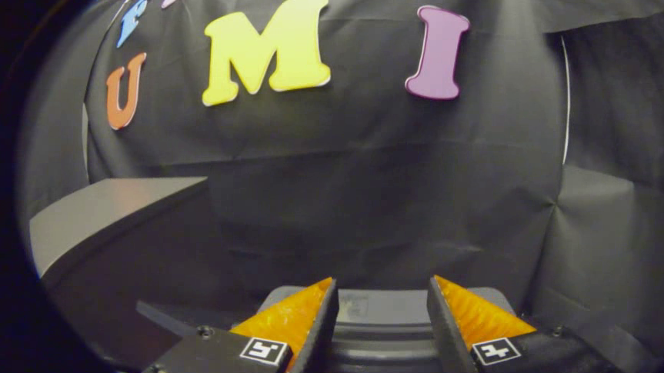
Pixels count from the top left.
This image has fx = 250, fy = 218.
Q: how far between the spot at pixel [496, 319] and the spot at pixel [460, 236]
Use centimetres. Return JSON.
A: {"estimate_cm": 63.1}
Q: Of the two, the spot at pixel [238, 127] and the spot at pixel [509, 192], which one is farther back? Return JSON.
A: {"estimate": "spot at pixel [238, 127]"}
Q: Camera distance of the spot at pixel [496, 319]? Use centimetres. Return JSON.
A: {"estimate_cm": 7.7}
Q: From the camera, how far is the spot at pixel [440, 154]? Use centimetres. Return JSON.
A: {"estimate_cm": 57.2}
Q: How far is the spot at pixel [496, 86] from where the picture was taken? Use centimetres. Return JSON.
A: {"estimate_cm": 45.7}
Q: Which one is farther, camera-wise: the spot at pixel [540, 128] or the spot at pixel [460, 236]? Return JSON.
A: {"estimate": "spot at pixel [460, 236]"}
Q: Now find how far the spot at pixel [496, 86] is from the spot at pixel [238, 127]. Use centimetres. Return JSON.
A: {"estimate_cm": 67.0}
